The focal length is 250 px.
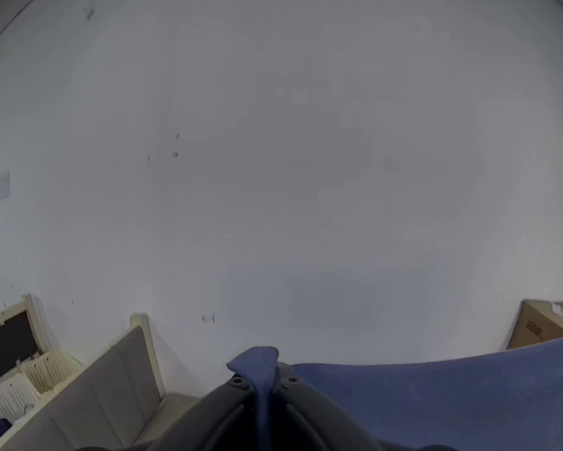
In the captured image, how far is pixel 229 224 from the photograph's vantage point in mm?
723

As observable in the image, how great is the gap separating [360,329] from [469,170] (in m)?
0.629

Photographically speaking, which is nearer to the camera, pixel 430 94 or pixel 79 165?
pixel 430 94

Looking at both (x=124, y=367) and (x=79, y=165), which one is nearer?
(x=124, y=367)

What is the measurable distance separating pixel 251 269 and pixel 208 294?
0.570 feet

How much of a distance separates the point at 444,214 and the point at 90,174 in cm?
122.4

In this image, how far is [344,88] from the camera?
645 mm

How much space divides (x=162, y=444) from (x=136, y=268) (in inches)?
34.38

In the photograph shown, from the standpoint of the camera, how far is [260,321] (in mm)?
750

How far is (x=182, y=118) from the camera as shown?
2.279ft

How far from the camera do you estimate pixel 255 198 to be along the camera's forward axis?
0.708 m

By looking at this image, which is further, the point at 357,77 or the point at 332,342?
the point at 332,342

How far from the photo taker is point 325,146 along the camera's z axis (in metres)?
0.674

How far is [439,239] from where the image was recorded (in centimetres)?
67.2

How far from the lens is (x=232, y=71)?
66.5 cm

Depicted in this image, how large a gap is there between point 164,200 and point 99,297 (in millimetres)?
528

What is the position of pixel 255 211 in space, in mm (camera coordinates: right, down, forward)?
(-75, -42, 713)

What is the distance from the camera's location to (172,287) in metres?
0.762

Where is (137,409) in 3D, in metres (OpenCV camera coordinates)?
(-0.508, 0.634, 0.594)

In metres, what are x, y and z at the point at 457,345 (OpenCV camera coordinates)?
(0.682, 0.418, 0.703)

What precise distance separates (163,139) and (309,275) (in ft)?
2.064
